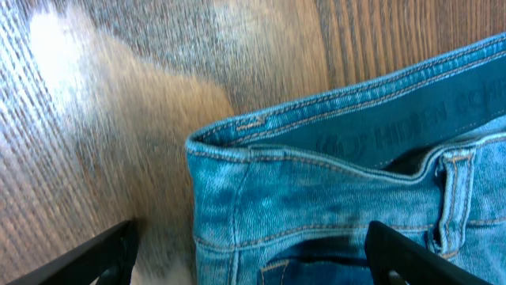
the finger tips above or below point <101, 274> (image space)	above
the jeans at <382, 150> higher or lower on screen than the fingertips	higher
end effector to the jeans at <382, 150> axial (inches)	1.2
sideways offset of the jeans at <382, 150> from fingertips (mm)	right 59
